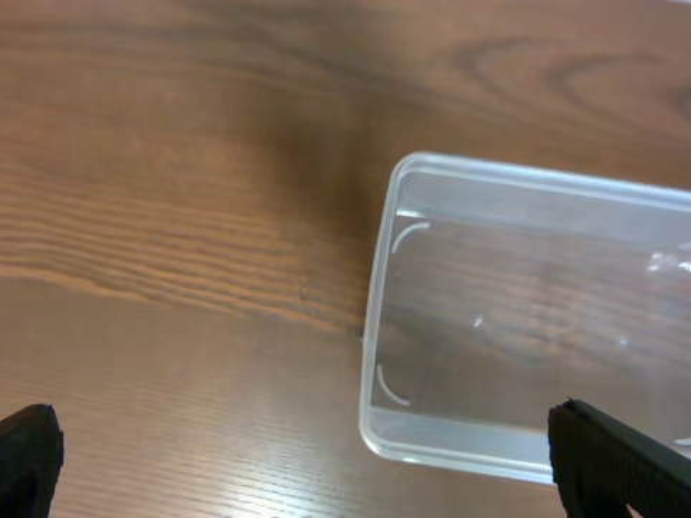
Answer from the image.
Could you work out how far sideways the hand has to go to line up with the container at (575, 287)?
A: right: 20.8 centimetres
B: left: 20.8 centimetres
-> A
Along the approach direction, how far is the container past the fingertips?
A: 54.4 centimetres
B: 13.1 centimetres
C: 26.6 centimetres
D: 6.4 centimetres
-> C
